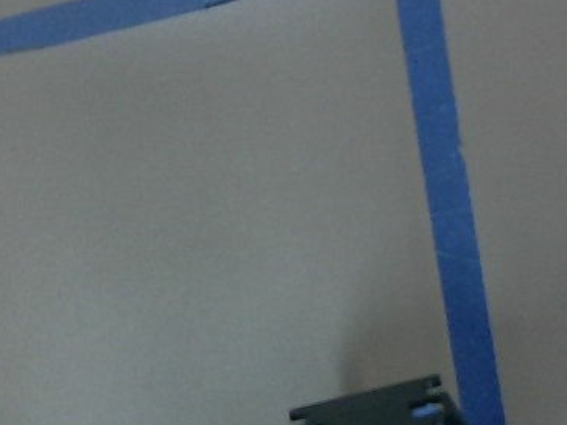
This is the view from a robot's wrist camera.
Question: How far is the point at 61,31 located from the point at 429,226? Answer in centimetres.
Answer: about 10 cm

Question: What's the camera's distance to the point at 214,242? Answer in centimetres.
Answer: about 18 cm

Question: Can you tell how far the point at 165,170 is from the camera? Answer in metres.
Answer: about 0.18 m

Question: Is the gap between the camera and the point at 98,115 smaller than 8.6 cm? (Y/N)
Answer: N

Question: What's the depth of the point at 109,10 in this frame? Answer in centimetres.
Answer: about 19 cm

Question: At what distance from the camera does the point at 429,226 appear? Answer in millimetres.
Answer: about 169 mm

